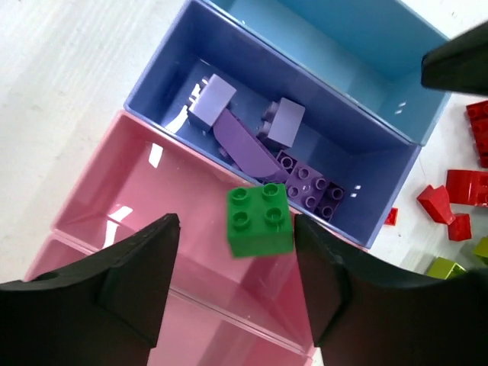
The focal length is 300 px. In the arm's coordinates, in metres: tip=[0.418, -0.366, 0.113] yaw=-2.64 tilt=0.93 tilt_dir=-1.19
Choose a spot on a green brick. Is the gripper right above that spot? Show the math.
Green brick: at (260, 228)
Spot straight below the gripper: (234, 219)
Error right in the image: about 0.011 m
Error up in the image: about -0.004 m
Image right, in the arm's axes = (cos(yaw), sin(yaw)) = (cos(-2.64), sin(-2.64)) = (-0.877, -0.481)
Image up, in the arm's axes = (-sin(yaw), cos(yaw)) = (0.481, -0.877)
Move = error right * image right + error up * image up = 0.011 * (-0.877, -0.481) + (-0.004) * (0.481, -0.877) = (-0.012, -0.002) m
Goal = tip + move = (0.418, -0.366) + (-0.012, -0.002) = (0.406, -0.368) m
Length of the move = sqrt((-0.012)^2 + (-0.002)^2) = 0.012 m
Lined up (within 0.02 m)? 0.012 < 0.02, so yes
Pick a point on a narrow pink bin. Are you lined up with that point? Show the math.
Narrow pink bin: at (236, 312)
Spot straight below the gripper: (234, 219)
Error right in the image: about 0.004 m
Error up in the image: about -0.058 m
Image right, in the arm's axes = (cos(yaw), sin(yaw)) = (cos(-2.64), sin(-2.64)) = (-0.877, -0.481)
Image up, in the arm's axes = (-sin(yaw), cos(yaw)) = (0.481, -0.877)
Move = error right * image right + error up * image up = 0.004 * (-0.877, -0.481) + (-0.058) * (0.481, -0.877) = (-0.031, 0.049) m
Goal = tip + move = (0.418, -0.366) + (-0.031, 0.049) = (0.387, -0.317) m
Length of the move = sqrt((-0.031)^2 + 0.049^2) = 0.058 m
Lined up (within 0.02 m)? 0.058 >= 0.02, so no
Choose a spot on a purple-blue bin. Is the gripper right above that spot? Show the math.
Purple-blue bin: at (341, 141)
Spot straight below the gripper: (234, 219)
Error right in the image: about 0.097 m
Error up in the image: about 0.055 m
Image right, in the arm's axes = (cos(yaw), sin(yaw)) = (cos(-2.64), sin(-2.64)) = (-0.877, -0.481)
Image up, in the arm's axes = (-sin(yaw), cos(yaw)) = (0.481, -0.877)
Move = error right * image right + error up * image up = 0.097 * (-0.877, -0.481) + 0.055 * (0.481, -0.877) = (-0.059, -0.095) m
Goal = tip + move = (0.418, -0.366) + (-0.059, -0.095) = (0.359, -0.461) m
Length of the move = sqrt((-0.059)^2 + (-0.095)^2) = 0.112 m
Lined up (within 0.02 m)? 0.112 >= 0.02, so no
